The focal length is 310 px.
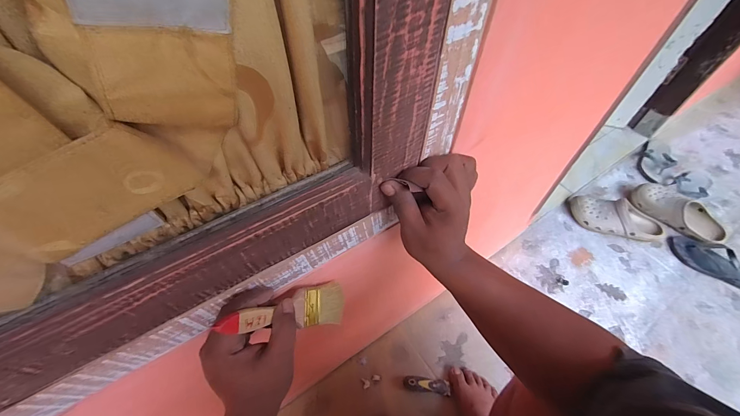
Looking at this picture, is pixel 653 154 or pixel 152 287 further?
pixel 653 154

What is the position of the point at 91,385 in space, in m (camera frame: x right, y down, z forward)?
(-0.252, 0.160, 0.283)

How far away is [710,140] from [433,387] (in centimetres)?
159.1

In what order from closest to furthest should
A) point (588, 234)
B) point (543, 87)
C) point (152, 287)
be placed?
point (152, 287) → point (543, 87) → point (588, 234)

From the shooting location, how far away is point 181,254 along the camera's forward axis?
25.0cm

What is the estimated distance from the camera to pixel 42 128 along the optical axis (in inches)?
5.96

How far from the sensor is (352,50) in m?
0.210

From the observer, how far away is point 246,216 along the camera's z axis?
0.883ft

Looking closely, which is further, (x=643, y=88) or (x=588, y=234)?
(x=643, y=88)

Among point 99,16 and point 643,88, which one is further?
point 643,88

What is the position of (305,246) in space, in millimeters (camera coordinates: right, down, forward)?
(-67, 41, 328)

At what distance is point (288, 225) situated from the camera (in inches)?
11.28

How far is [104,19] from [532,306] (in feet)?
1.364

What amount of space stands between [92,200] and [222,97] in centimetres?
10.0

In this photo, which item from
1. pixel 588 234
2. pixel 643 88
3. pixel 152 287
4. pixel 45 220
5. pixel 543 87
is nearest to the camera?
pixel 45 220

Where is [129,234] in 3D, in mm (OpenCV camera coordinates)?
(-173, 19, 225)

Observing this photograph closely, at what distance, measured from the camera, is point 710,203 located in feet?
3.624

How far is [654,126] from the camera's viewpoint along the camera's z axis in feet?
4.210

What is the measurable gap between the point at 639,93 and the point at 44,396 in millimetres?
1748

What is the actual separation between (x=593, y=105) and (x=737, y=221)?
90.6 cm

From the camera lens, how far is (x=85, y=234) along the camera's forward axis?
20.1 centimetres

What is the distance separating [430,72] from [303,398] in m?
0.796

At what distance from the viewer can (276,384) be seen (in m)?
0.296
